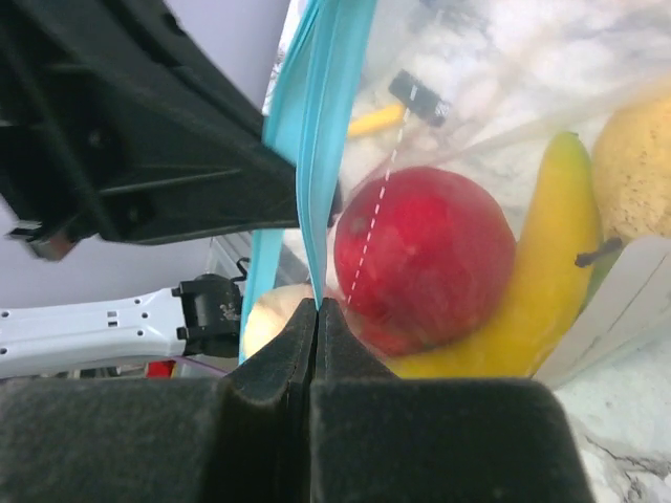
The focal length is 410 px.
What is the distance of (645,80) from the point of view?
0.809ft

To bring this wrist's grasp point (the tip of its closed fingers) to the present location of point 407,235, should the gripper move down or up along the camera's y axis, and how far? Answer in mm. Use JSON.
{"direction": "up", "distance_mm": 28}

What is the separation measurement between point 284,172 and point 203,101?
33mm

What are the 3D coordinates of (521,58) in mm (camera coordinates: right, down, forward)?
(139, -148, 309)

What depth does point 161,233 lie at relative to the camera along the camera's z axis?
0.496ft

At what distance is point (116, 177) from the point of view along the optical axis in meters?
0.140

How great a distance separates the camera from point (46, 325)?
38.4cm

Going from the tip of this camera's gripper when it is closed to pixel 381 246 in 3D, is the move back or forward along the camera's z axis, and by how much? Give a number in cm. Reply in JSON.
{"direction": "forward", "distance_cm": 3.1}

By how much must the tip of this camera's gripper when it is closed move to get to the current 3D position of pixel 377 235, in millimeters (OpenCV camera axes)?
(23, -28, 32)

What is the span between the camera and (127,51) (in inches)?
4.57

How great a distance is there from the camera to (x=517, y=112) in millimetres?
310

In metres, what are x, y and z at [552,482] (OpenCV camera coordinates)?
(0.015, 0.016, 0.029)

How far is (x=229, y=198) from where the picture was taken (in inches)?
5.77

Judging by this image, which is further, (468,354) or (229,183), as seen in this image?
(468,354)

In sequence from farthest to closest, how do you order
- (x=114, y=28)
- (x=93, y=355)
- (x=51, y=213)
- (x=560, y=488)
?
(x=93, y=355), (x=51, y=213), (x=114, y=28), (x=560, y=488)

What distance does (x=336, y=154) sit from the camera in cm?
14.3

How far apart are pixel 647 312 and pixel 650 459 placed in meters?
0.085

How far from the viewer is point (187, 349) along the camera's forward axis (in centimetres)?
43.6

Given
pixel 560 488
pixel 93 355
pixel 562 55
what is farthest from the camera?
pixel 93 355

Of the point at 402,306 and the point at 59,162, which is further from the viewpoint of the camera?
the point at 402,306

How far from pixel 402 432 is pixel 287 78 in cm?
12.6

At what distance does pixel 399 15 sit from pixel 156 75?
30.9 cm

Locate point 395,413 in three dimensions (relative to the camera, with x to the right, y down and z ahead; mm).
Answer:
(5, 13, 32)

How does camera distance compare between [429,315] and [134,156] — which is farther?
[429,315]

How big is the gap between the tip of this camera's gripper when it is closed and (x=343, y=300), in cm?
4.1

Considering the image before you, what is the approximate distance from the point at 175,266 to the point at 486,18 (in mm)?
624

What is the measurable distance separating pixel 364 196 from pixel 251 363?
118 mm
